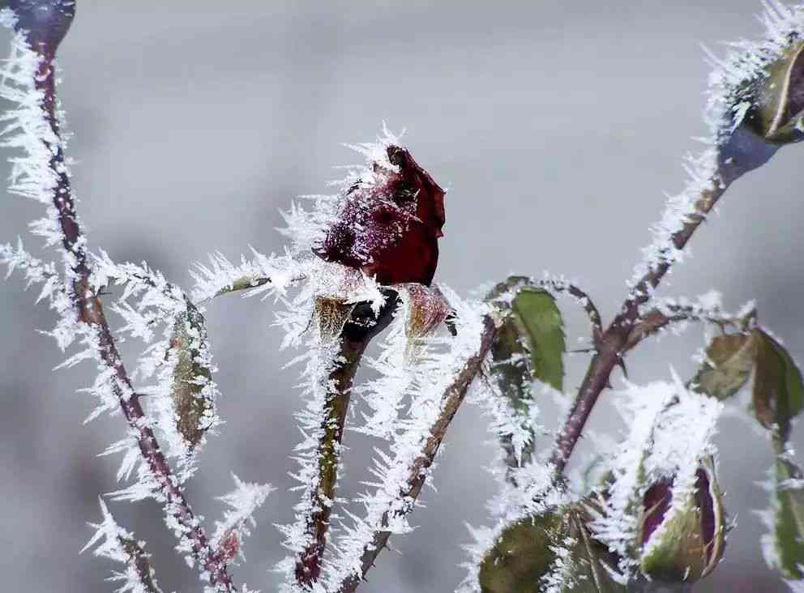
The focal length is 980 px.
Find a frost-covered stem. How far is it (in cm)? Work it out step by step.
Pixel: (626, 327)
Opposite edges: (550, 461), (718, 172)
Size in pixels = √((718 - 550)² + (461 - 172)²) = 334 px
Real size ≈ 6.0 cm
Distance from the camera = focal length × real size / size in pixels = 980 × 6.0 / 334 = 17.6 cm
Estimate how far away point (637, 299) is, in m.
0.174
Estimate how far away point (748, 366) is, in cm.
18.6
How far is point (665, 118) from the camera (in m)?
0.218
